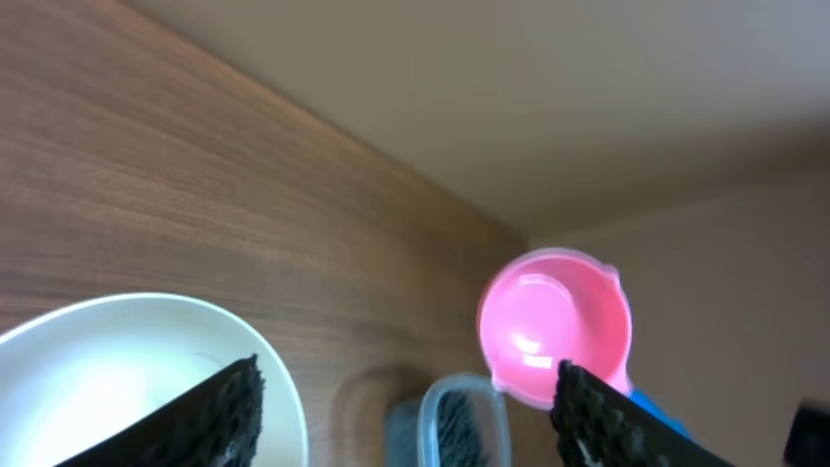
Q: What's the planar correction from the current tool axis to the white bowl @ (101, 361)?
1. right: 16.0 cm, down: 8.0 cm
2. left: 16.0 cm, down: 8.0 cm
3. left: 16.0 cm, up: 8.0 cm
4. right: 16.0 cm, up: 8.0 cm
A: 2. left: 16.0 cm, down: 8.0 cm
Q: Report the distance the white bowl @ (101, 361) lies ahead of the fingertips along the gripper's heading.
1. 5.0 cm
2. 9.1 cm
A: 2. 9.1 cm
